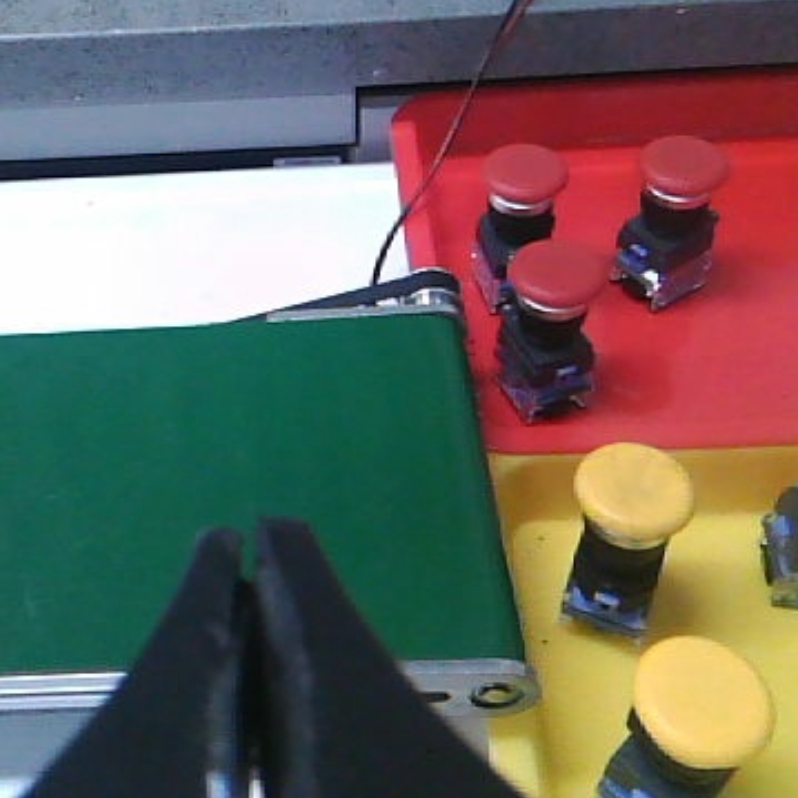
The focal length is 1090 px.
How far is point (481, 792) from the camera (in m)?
0.067
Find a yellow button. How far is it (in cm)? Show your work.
Pixel: (701, 699)
Endpoints: (703, 639), (703, 767)
Size in the image = 767 − 639 = 128 px
Real size ≈ 3.6 cm
Distance = focal length × real size ÷ size in the image = 1090 × 3.6 ÷ 128 = 30.7 cm
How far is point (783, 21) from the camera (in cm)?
54.7
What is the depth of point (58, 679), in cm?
34.1
